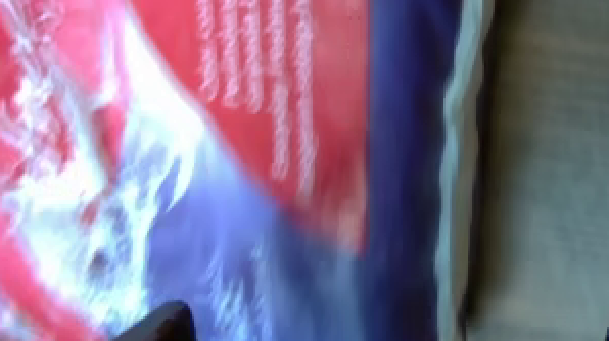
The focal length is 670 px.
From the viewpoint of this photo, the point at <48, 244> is 14.1 centimetres away.
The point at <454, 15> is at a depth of 9.9 centimetres.
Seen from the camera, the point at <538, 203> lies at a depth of 14.8 centimetres.
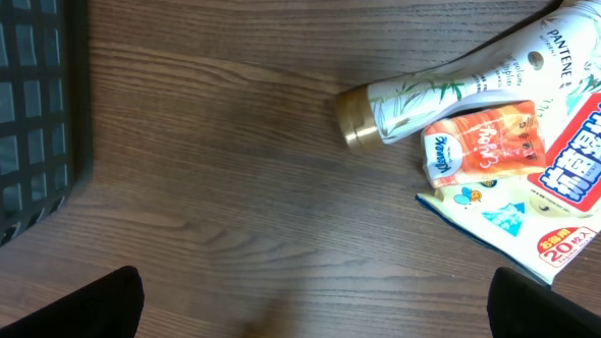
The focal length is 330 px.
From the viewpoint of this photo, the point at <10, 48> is 21.6 centimetres away.
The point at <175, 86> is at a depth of 29.8 centimetres.
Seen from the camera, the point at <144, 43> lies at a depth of 29.2 centimetres.
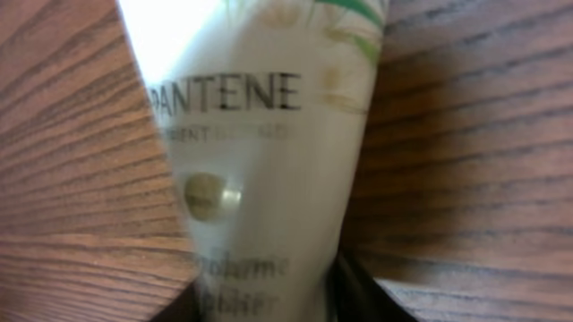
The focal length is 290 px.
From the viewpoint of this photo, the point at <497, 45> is 7.0 centimetres away.
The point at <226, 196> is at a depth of 6.6 centimetres.
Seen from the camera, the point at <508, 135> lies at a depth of 7.4 centimetres.
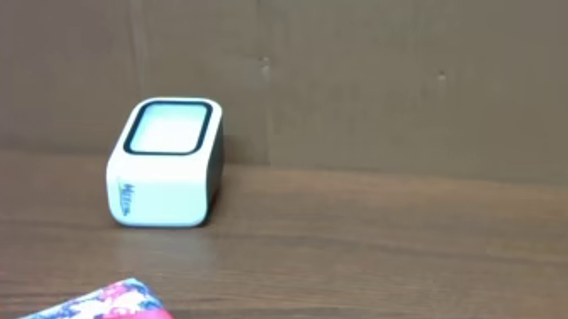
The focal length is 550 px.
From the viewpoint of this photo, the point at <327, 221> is 52.9 centimetres away.
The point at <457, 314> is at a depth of 38.8 centimetres.
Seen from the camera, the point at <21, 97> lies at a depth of 71.4 centimetres.
